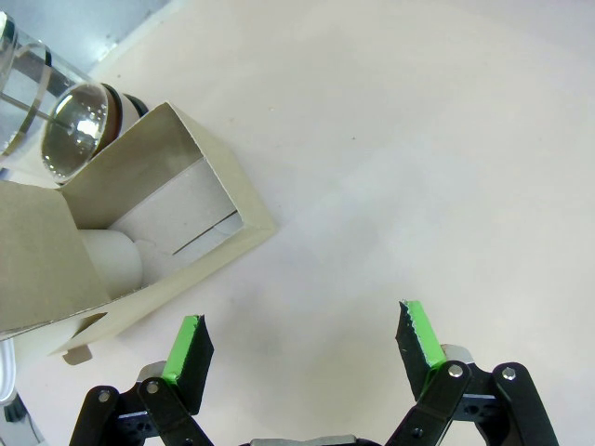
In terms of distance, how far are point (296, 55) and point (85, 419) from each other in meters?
0.277

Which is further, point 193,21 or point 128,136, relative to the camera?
point 193,21

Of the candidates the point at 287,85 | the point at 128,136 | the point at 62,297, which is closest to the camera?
the point at 62,297

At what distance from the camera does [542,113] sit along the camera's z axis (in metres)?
0.221

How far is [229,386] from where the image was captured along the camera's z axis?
24.2 centimetres

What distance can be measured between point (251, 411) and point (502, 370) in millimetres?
209

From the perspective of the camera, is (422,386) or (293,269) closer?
(422,386)

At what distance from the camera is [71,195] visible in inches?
7.35

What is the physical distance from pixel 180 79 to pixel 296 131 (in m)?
0.121

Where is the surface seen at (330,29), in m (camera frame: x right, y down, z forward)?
(0.028, -0.170, 0.253)

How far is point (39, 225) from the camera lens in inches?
5.63

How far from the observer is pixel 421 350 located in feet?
0.334

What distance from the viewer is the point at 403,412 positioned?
0.221 meters

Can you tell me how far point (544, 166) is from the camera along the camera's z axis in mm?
218

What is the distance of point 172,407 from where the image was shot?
79mm

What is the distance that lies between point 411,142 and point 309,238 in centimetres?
10.5

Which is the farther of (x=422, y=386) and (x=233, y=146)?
(x=233, y=146)

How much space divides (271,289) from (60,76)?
20.3cm

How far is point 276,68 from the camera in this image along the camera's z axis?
257 millimetres

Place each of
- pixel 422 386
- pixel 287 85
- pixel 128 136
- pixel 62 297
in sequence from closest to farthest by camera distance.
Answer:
1. pixel 422 386
2. pixel 62 297
3. pixel 128 136
4. pixel 287 85

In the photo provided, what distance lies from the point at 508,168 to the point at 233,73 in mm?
236

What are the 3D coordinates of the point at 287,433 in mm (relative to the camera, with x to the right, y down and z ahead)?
(-7, 162, 232)

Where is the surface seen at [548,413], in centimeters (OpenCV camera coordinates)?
(21.7, 16.0, 20.0)
